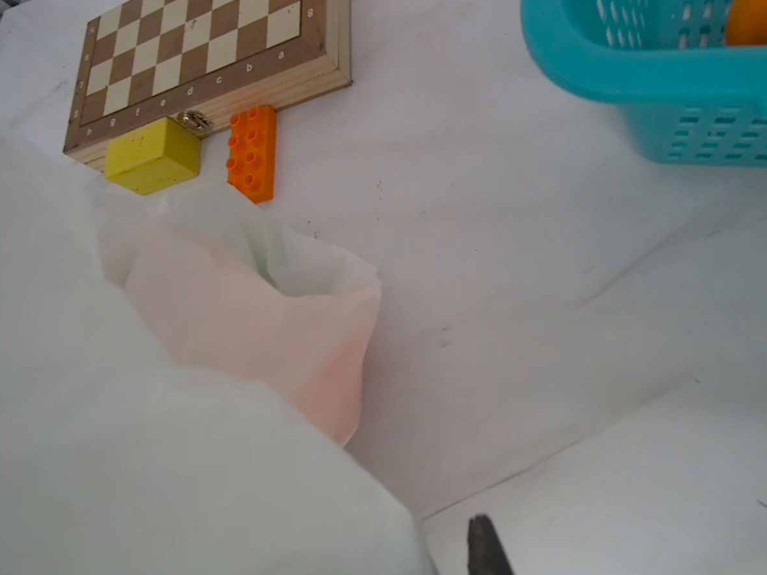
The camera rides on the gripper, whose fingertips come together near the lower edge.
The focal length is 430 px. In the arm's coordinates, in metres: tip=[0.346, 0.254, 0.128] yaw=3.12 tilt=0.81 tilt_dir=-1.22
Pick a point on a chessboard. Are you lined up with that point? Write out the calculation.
Chessboard: pixel (230, 39)
Where the gripper would land if it went straight down: (525, 480)
Gap right in the picture ≈ -0.179 m
Gap up in the picture ≈ 0.263 m
Picture right, in the arm's axes = (cos(yaw), sin(yaw)) = (cos(3.12), sin(3.12)) = (-1.000, 0.022)
Picture up, in the arm's axes = (-sin(yaw), cos(yaw)) = (-0.022, -1.000)
Move = gap right · picture right + gap up · picture up = -0.179 · (-1.000, 0.022) + 0.263 · (-0.022, -1.000) = (0.173, -0.267) m
New position = tip + move = (0.346, 0.254) + (0.173, -0.267) = (0.519, -0.013) m
Distance to move = √(0.173² + (-0.267)²) = 0.318 m
Lined up (within 0.02 m)? 0.318 ≥ 0.02, so no
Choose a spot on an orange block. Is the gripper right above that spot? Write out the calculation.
Orange block: pixel (251, 144)
Where the gripper would land if it went straight down: (525, 480)
Gap right in the picture ≈ -0.170 m
Gap up in the picture ≈ 0.196 m
Picture right, in the arm's axes = (cos(yaw), sin(yaw)) = (cos(3.12), sin(3.12)) = (-1.000, 0.022)
Picture up, in the arm's axes = (-sin(yaw), cos(yaw)) = (-0.022, -1.000)
Move = gap right · picture right + gap up · picture up = -0.170 · (-1.000, 0.022) + 0.196 · (-0.022, -1.000) = (0.166, -0.200) m
New position = tip + move = (0.346, 0.254) + (0.166, -0.200) = (0.512, 0.054) m
Distance to move = √(0.166² + (-0.200)²) = 0.260 m
Lined up (within 0.02 m)? 0.260 ≥ 0.02, so no
